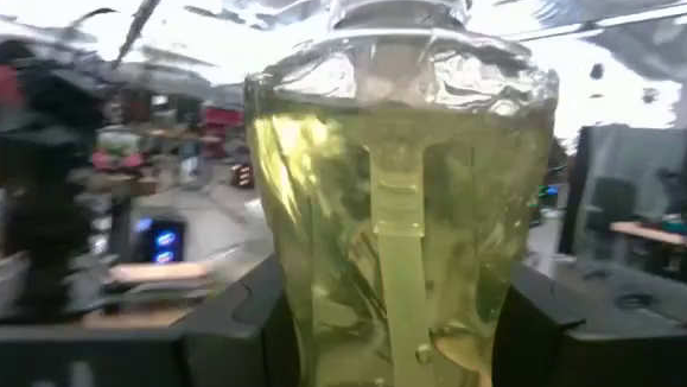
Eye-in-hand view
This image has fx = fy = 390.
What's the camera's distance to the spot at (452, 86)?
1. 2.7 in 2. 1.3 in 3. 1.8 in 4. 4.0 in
1. 2.7 in
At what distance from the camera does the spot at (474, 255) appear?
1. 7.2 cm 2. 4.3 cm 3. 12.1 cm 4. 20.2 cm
1. 7.2 cm
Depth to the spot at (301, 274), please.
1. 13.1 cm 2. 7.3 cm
2. 7.3 cm
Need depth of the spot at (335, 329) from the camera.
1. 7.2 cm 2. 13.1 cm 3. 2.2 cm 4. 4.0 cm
1. 7.2 cm
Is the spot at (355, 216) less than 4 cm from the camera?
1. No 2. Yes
1. No
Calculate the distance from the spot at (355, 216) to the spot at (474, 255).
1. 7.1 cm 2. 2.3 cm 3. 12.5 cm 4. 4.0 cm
2. 2.3 cm
